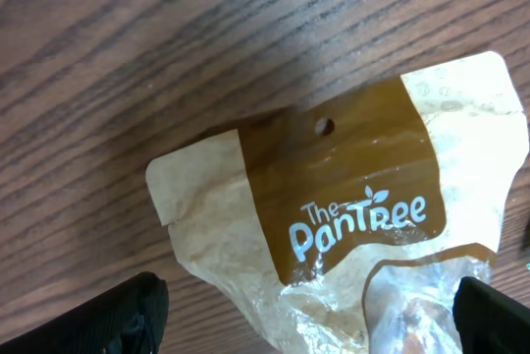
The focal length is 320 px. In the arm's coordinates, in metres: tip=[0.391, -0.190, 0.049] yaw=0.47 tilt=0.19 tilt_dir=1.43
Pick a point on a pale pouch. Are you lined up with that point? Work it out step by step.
Pale pouch: at (330, 206)
Where the gripper would land: (298, 248)
Gap right in the image ≈ 0.012 m
Gap up in the image ≈ 0.016 m
Image right, in the arm's axes = (cos(yaw), sin(yaw)) = (cos(0.47), sin(0.47)) = (0.892, 0.453)
Image up, in the arm's axes = (-sin(yaw), cos(yaw)) = (-0.453, 0.892)
Move = gap right × image right + gap up × image up = 0.012 × (0.892, 0.453) + 0.016 × (-0.453, 0.892) = (0.003, 0.020) m
Goal = tip + move = (0.391, -0.190) + (0.003, 0.020) = (0.394, -0.170) m
Length of the move = √(0.003² + 0.020²) = 0.02022 m
Lined up (within 0.02 m)? 0.02022 ≥ 0.02, so no
